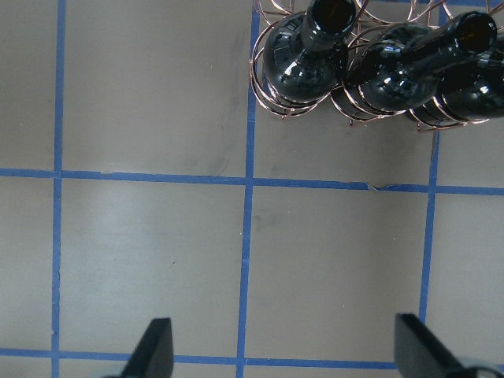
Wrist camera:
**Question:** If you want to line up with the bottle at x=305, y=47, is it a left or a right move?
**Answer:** right

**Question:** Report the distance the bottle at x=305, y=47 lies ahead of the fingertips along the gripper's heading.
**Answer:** 113 mm

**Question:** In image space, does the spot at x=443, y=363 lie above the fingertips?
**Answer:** no

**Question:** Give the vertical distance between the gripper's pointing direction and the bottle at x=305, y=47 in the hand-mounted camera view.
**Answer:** up by 150 mm

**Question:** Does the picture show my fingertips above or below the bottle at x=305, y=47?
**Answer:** below

